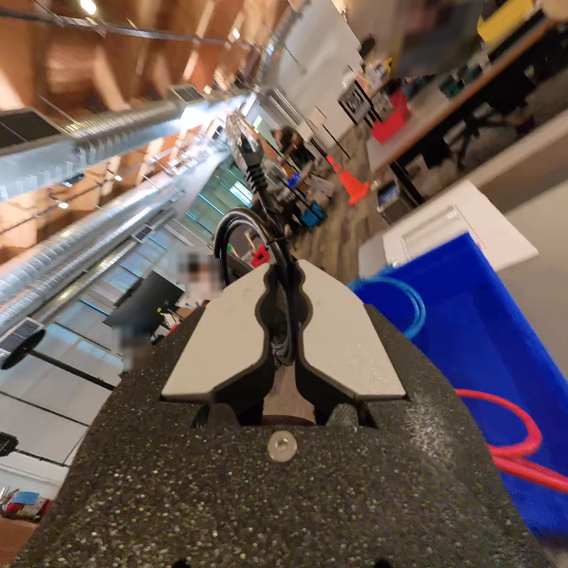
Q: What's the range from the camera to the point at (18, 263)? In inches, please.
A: ~129.3 in
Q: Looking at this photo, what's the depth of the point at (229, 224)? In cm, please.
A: ~14.6 cm
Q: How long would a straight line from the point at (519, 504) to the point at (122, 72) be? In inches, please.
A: ~173.0 in
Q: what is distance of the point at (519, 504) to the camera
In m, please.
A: ~0.219 m
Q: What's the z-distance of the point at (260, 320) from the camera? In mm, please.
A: ~89 mm
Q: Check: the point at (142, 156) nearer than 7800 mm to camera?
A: yes
